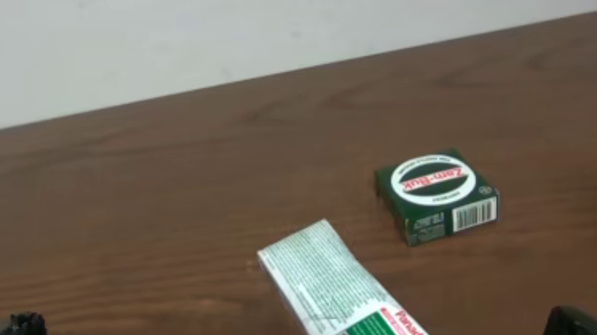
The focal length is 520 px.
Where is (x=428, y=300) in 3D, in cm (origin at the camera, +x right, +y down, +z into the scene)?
(7.5, 7.7, 30.4)

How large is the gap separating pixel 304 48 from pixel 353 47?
5.7cm

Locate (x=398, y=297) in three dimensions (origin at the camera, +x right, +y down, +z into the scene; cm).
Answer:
(5.8, 7.6, 30.9)

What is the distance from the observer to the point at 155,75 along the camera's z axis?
0.604 m

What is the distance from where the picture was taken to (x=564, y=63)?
0.508 m

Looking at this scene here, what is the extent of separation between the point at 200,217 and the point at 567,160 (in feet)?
0.917

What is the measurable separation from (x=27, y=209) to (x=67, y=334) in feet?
0.582

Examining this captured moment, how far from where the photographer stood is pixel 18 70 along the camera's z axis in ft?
1.930

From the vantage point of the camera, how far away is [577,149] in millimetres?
394

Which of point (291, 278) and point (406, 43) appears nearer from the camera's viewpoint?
point (291, 278)

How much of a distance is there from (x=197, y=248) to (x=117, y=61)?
31.1cm

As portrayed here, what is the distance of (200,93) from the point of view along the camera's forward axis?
609 millimetres

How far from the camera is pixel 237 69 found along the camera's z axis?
1.990 ft

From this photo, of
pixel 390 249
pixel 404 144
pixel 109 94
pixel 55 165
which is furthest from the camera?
pixel 109 94

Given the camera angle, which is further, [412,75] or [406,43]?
[406,43]

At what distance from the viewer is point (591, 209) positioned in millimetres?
340

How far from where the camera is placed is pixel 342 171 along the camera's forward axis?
42.5cm

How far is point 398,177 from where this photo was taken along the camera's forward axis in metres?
0.360

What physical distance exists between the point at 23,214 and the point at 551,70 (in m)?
0.511

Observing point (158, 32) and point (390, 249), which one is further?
point (158, 32)

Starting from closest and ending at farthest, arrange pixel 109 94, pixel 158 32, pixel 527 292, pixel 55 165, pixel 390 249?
pixel 527 292
pixel 390 249
pixel 55 165
pixel 158 32
pixel 109 94

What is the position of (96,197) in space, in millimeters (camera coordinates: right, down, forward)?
(-181, 26, 459)

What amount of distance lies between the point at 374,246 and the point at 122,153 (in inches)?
11.54
